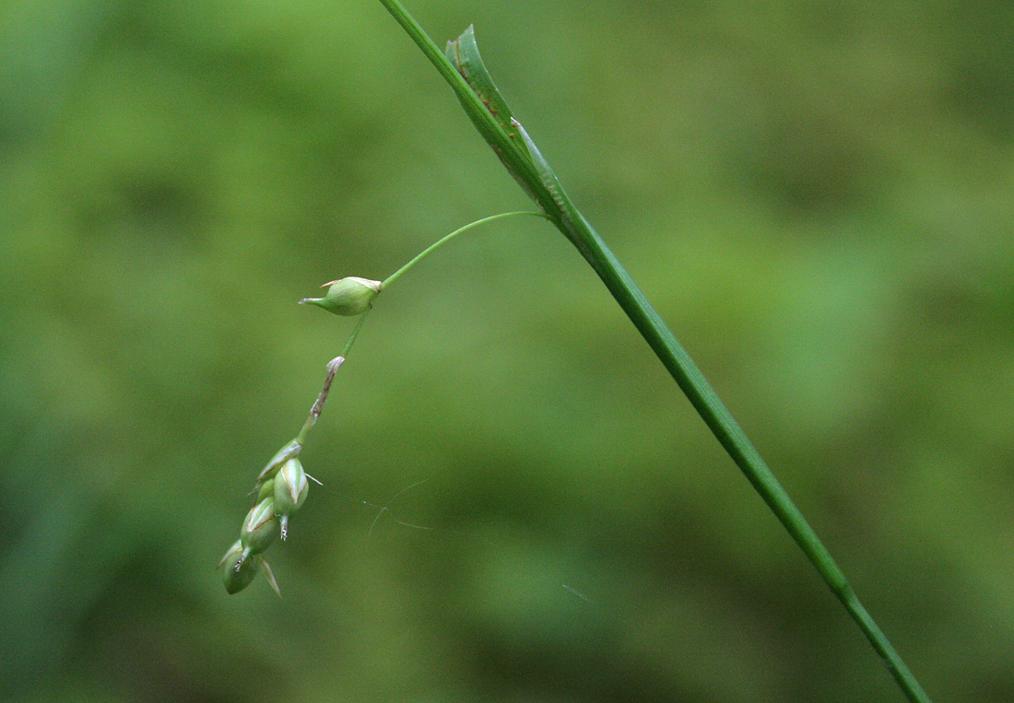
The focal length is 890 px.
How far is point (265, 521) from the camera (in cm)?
5.8
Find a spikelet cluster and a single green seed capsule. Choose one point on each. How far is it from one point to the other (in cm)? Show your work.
Spikelet cluster: at (266, 519), depth: about 5.8 cm
Single green seed capsule: at (347, 296), depth: about 5.3 cm
Difference in the image plane: about 1.5 cm
Depth difference = 5.8 - 5.3 = 0.5 cm
Total distance = sqrt(difference in the image plane^2 + depth difference^2) = sqrt(1.5^2 + 0.5^2) = 1.6 cm
